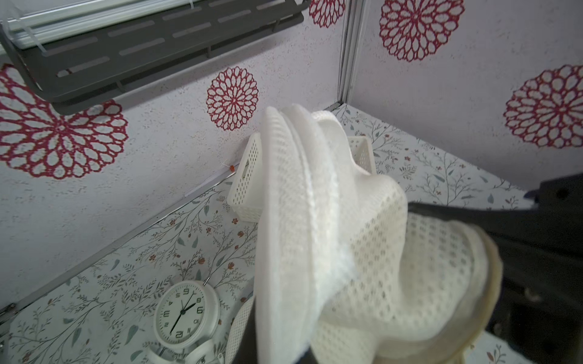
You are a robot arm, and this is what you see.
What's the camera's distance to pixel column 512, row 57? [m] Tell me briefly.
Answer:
It's 0.450 meters away.
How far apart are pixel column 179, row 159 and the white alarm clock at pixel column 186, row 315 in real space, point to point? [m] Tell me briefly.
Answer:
Around 0.362 meters, point to point.
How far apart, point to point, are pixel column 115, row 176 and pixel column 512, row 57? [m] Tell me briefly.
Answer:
Looks like 0.943 meters.
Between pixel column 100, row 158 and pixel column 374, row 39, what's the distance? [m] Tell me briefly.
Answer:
Looks like 0.830 meters.
